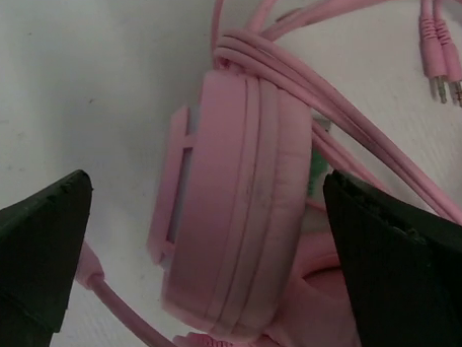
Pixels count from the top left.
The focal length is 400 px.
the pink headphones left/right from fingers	Right 0.6 in.
